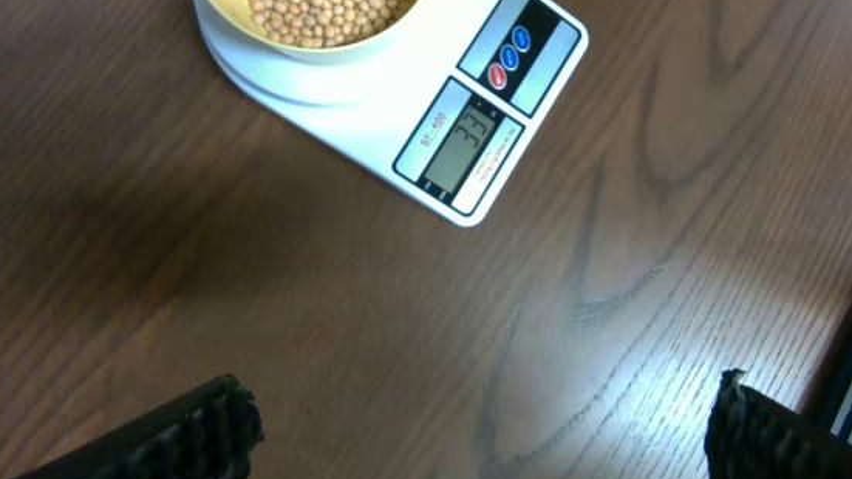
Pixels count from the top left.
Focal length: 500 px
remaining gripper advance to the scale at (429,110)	230mm
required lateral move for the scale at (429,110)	left
